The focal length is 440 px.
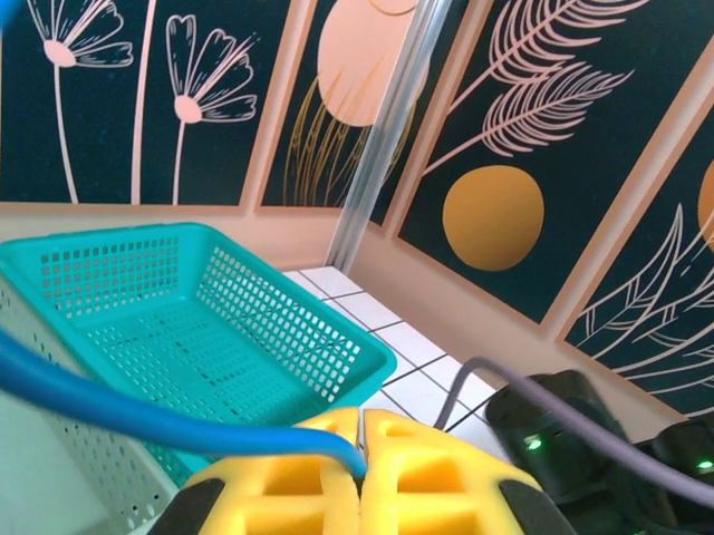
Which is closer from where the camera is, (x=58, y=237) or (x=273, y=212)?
(x=58, y=237)

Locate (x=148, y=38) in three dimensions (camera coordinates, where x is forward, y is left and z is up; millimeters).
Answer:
(495, 233, 262)

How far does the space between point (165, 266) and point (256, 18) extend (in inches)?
13.62

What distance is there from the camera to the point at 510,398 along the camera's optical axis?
0.965 ft

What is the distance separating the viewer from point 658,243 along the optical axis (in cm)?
59.2

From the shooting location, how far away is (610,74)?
0.610 m

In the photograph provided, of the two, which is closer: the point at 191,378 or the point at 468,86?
the point at 191,378

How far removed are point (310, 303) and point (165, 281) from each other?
0.696ft

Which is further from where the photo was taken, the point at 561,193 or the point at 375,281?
the point at 375,281

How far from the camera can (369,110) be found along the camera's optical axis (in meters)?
0.807

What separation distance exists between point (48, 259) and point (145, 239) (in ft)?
0.366

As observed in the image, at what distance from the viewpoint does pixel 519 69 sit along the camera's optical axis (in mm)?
688

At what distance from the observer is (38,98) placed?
45.1cm

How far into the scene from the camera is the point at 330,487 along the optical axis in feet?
0.208

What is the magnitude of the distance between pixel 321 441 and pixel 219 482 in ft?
0.054

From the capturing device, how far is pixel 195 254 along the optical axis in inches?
23.86

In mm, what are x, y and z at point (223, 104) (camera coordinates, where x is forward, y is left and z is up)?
(599, 179, 226)
